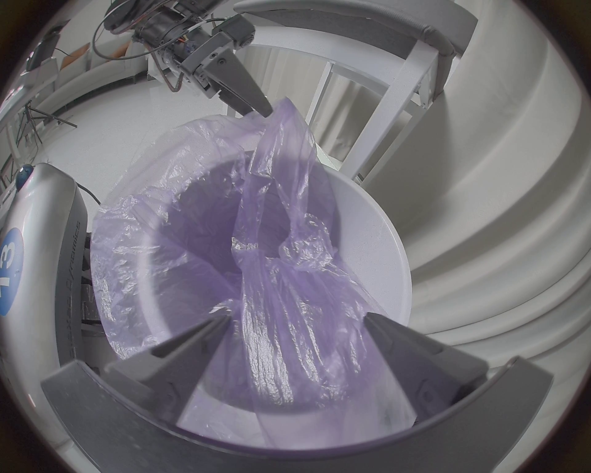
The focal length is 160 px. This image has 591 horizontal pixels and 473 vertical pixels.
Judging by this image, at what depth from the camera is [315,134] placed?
0.661 m

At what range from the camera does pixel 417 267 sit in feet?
0.941

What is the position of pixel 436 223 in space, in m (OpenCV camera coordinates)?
(0.297, -0.030, 0.265)

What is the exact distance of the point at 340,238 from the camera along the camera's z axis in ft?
0.714

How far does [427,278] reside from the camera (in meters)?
0.309

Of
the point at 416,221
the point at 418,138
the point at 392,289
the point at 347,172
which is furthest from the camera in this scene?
the point at 416,221

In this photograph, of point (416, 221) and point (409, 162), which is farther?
point (416, 221)

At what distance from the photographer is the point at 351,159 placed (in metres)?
0.202

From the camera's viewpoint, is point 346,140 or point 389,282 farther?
point 346,140

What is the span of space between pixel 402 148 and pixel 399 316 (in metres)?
0.357

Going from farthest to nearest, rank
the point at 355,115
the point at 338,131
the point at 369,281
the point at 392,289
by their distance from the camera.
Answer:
the point at 338,131, the point at 355,115, the point at 369,281, the point at 392,289

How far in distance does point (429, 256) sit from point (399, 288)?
0.218m

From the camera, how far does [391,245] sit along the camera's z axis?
0.155 metres

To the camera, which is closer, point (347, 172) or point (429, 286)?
point (347, 172)

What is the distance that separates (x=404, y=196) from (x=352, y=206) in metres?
0.266

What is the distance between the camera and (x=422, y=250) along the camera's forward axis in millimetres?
279

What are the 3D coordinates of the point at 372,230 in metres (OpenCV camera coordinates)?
(0.091, -0.008, 0.176)

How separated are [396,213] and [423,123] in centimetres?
23.1

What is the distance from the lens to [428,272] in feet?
0.948

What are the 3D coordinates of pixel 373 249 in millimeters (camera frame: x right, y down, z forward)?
(92, 14, 176)

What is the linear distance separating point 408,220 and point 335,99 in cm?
54.4

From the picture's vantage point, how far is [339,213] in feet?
0.665

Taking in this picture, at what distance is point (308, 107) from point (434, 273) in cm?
77.2
